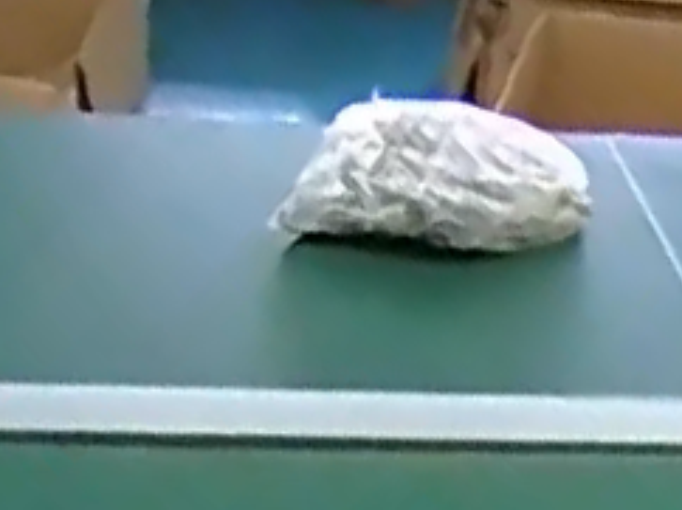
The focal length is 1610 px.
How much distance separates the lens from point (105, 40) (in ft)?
8.26

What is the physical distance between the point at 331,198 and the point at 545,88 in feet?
3.99

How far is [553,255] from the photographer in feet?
3.35

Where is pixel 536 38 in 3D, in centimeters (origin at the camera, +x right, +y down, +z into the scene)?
(27.0, -30.0, 219.9)

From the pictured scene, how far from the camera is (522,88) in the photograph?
2.16 m

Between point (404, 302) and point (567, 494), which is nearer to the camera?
point (567, 494)

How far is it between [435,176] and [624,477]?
261 millimetres

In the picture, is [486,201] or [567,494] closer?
[567,494]

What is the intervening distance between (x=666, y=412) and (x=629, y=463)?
57 mm

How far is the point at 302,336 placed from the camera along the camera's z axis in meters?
1.04

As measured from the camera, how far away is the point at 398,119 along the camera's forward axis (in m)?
1.04

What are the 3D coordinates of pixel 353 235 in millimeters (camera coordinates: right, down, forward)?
(8, -12, 1014)

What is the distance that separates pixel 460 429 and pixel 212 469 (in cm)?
13.0

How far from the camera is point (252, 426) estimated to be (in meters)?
0.78

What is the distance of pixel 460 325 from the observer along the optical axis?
103.8 centimetres

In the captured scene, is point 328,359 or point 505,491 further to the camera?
point 328,359

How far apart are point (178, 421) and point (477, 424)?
151 millimetres

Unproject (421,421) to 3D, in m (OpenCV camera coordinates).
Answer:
(0.040, 0.083, 0.808)

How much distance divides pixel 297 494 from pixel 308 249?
0.28m

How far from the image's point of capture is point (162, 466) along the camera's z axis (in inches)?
30.10

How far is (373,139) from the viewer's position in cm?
102.1
